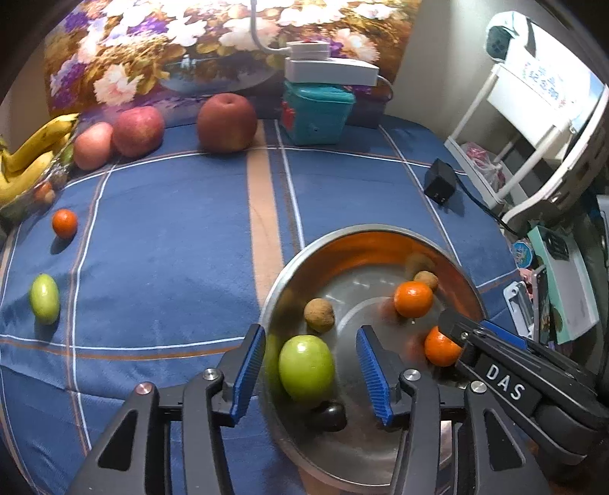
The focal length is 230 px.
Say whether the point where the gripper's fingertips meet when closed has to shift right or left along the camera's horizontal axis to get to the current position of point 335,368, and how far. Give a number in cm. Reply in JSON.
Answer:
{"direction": "right", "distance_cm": 2.3}

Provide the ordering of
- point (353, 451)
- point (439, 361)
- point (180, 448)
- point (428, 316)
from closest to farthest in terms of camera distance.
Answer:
1. point (180, 448)
2. point (353, 451)
3. point (439, 361)
4. point (428, 316)

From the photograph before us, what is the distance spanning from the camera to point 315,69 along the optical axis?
0.657 ft

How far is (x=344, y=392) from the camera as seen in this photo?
0.554ft

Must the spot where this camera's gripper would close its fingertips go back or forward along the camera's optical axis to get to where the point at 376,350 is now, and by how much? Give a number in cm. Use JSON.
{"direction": "back", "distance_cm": 3.4}

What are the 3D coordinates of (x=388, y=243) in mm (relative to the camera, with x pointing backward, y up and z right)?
(-214, 23, 78)

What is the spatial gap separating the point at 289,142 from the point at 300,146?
1.7 centimetres

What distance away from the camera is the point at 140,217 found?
192mm

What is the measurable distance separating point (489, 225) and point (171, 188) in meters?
0.488

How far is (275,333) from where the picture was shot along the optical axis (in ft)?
0.509

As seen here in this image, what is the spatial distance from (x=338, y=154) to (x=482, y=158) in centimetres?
40.1

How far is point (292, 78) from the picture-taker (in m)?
0.208

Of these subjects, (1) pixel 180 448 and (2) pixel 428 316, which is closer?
(1) pixel 180 448

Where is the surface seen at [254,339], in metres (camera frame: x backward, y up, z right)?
(-0.106, -0.034, -0.026)

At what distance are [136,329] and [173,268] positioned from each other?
0.206 ft

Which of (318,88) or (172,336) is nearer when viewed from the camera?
(172,336)

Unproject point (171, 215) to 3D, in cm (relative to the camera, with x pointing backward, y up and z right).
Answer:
(-20.0, 5.2, -13.6)

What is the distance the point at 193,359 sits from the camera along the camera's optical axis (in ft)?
0.505

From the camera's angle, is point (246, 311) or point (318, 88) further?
point (318, 88)

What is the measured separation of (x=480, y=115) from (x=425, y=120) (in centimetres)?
20.4

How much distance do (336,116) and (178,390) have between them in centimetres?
31.5

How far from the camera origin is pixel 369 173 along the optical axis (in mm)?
288

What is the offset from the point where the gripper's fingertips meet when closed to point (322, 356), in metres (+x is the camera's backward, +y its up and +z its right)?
(-0.015, -0.024, 0.010)

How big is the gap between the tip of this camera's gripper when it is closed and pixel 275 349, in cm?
3.7

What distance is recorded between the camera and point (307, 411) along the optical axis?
5.93 inches

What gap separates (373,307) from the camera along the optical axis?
20.7 centimetres

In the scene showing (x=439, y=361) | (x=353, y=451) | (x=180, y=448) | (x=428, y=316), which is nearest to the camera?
(x=180, y=448)
